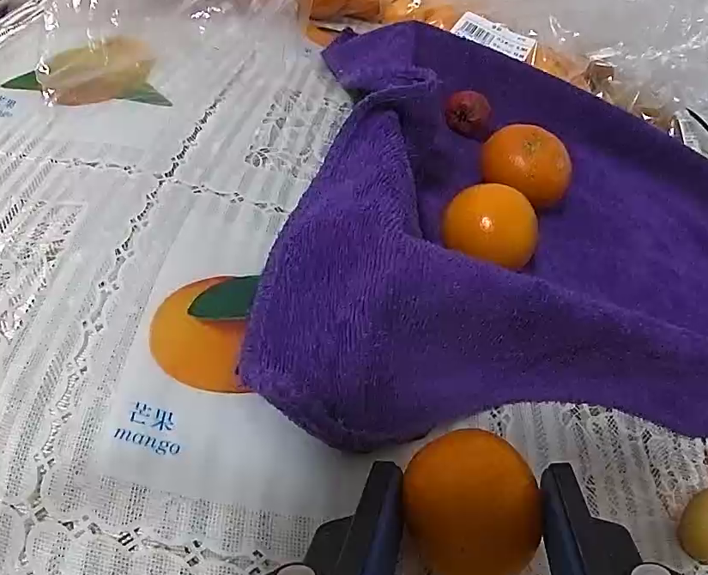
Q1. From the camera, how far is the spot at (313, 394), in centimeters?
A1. 12 centimeters.

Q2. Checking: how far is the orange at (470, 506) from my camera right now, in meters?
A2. 0.10 meters.

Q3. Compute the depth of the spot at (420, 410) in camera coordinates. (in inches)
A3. 5 inches.

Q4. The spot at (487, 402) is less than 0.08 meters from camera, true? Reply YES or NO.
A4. NO.

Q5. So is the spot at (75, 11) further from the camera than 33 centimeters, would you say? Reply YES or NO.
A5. NO.

